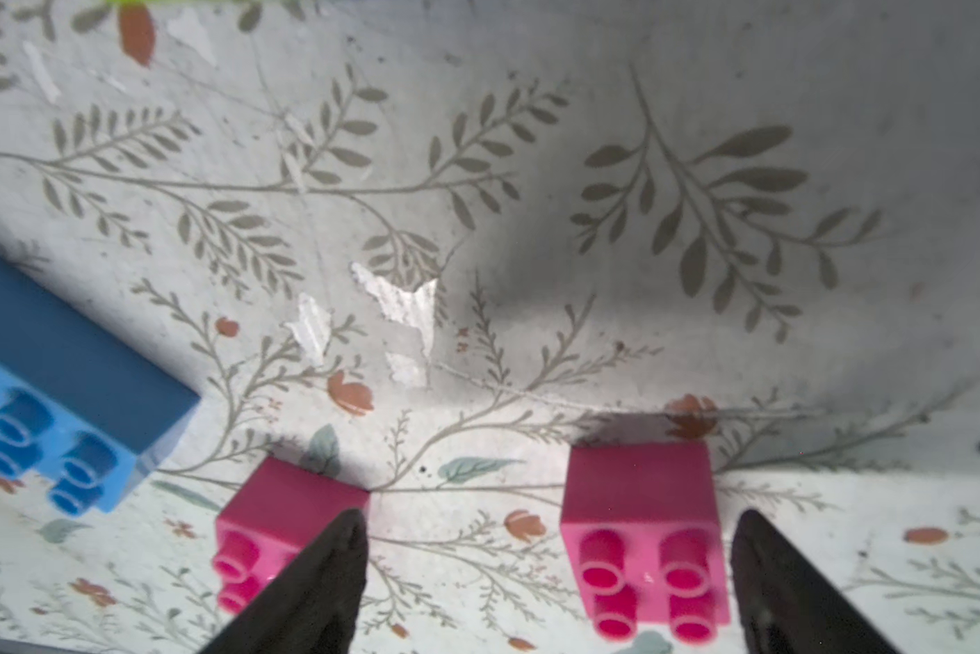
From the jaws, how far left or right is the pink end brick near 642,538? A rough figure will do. right 17 millimetres
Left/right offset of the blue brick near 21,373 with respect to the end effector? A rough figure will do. left 122 millimetres
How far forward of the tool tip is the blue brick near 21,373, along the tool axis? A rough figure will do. approximately 21 millimetres
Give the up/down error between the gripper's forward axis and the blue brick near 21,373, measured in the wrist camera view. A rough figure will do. up 21 millimetres
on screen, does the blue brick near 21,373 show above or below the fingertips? above
